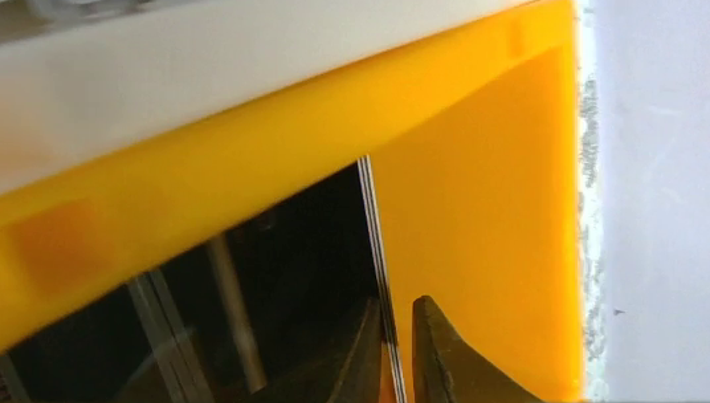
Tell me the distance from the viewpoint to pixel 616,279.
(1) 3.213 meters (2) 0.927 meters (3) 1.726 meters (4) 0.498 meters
4
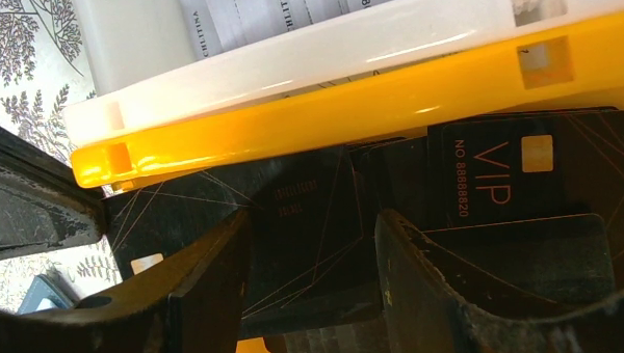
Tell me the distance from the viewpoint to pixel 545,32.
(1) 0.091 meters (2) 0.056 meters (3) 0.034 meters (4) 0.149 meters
1
